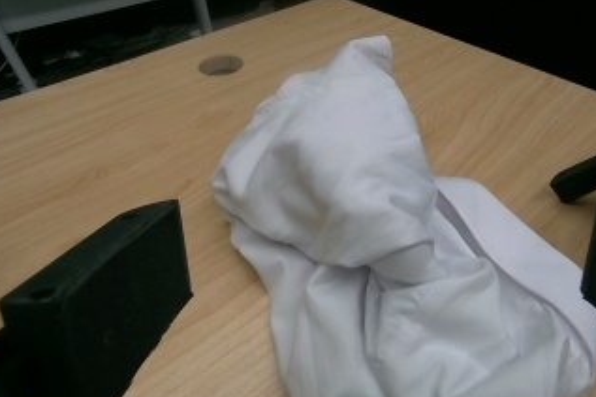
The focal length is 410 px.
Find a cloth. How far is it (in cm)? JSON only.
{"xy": [371, 249], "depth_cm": 18.4}
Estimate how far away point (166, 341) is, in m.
0.224
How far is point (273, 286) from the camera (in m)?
0.239
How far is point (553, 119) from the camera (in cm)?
38.7
